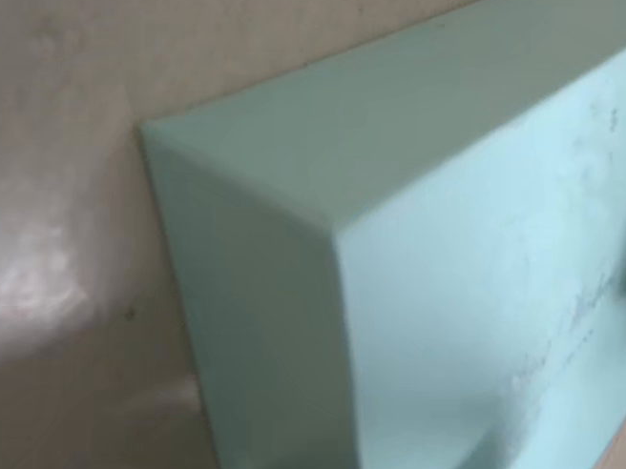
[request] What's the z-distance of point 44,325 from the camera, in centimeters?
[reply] 8.2 cm from the camera.
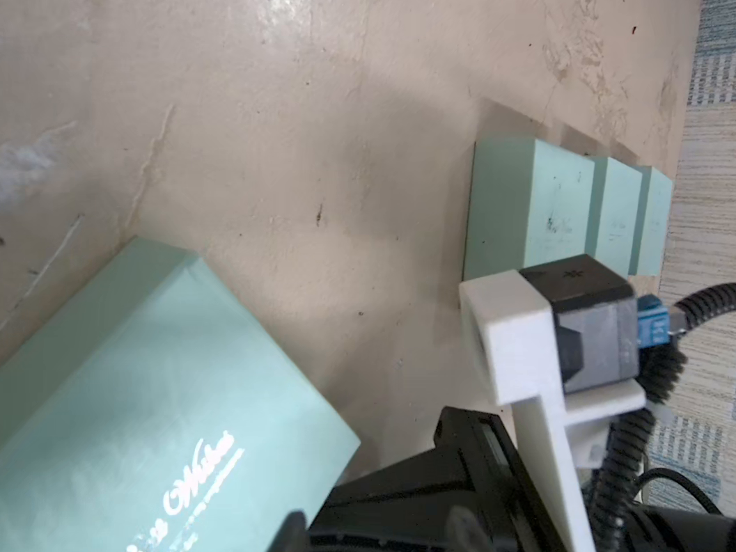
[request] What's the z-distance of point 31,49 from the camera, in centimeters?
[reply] 11.1 cm from the camera.
